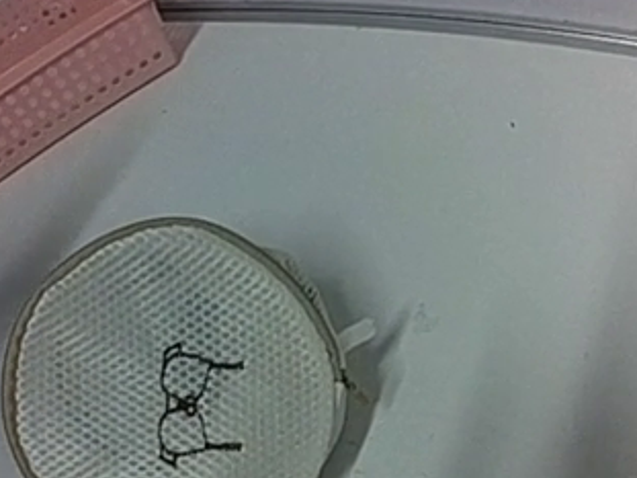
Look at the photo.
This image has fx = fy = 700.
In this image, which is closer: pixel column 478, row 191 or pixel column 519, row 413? Pixel column 519, row 413
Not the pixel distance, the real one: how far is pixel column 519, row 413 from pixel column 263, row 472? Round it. 15 cm
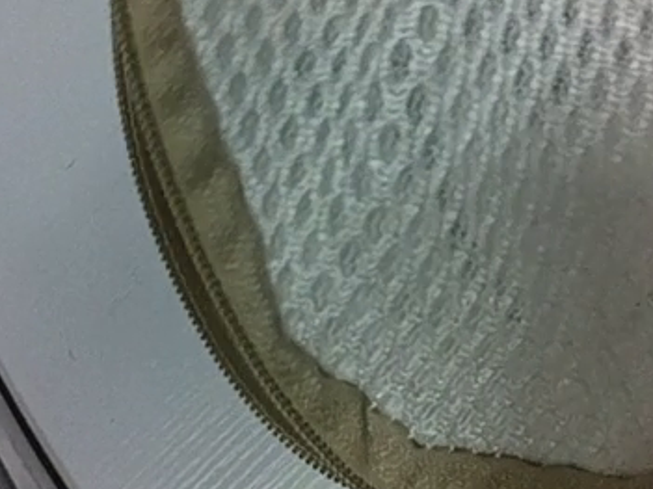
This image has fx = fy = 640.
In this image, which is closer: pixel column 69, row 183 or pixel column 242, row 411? Pixel column 242, row 411
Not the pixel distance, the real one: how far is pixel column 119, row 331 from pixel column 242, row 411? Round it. 6 cm
